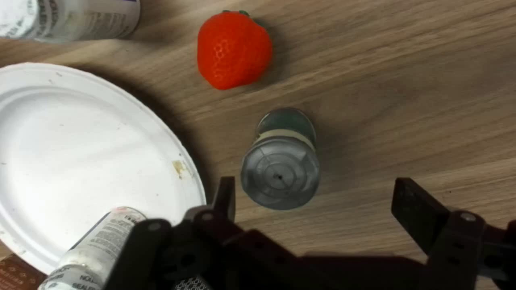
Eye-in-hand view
With y measured downward from the top of the image, whose center has the lower y number, the white bottle at pixel 43,20 or the grey lid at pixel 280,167?
Answer:
the white bottle
Which sideways nudge to the white bottle at pixel 43,20 is the risky one with the grey lid nearby, right or left from the camera's view?
Answer:
right
Shifting my gaze from the white bottle at pixel 43,20 to the grey lid in this shot, do my eyes move right or left?
Answer:
right
To centre the white plate at pixel 95,157 in the shot, which way should the camera pan, left or right?
Answer:
left
From the viewpoint of someone looking back toward the camera, is the white plate at pixel 95,157 on their left or right?
Answer:
right
